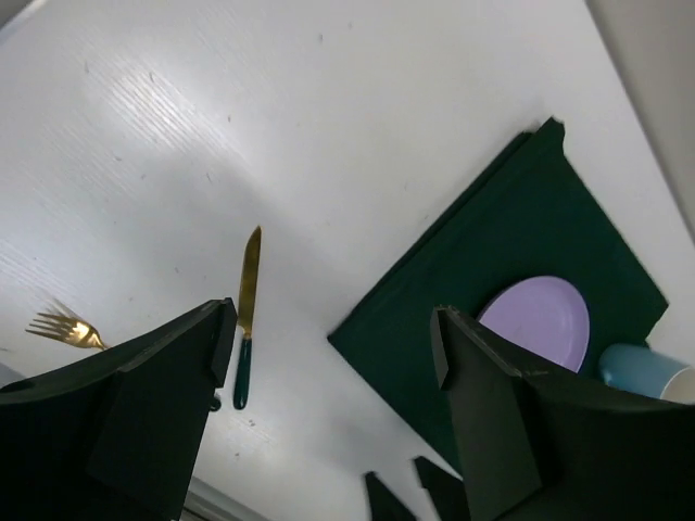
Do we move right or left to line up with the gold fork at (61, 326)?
left
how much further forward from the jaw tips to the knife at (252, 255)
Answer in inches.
7.6
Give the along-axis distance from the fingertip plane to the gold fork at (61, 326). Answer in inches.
4.5
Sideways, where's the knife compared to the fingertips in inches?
3.6 to the left
